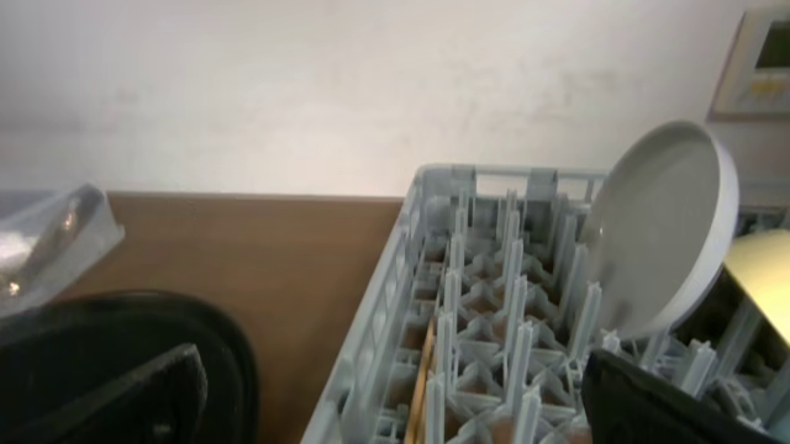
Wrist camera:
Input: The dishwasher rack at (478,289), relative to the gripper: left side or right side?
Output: For the dishwasher rack at (478,289), it's right.
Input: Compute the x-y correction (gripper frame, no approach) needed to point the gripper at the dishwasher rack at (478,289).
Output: The gripper should go 9.0 centimetres right and 17.2 centimetres down.
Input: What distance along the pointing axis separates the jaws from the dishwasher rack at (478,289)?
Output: 28.7 centimetres.
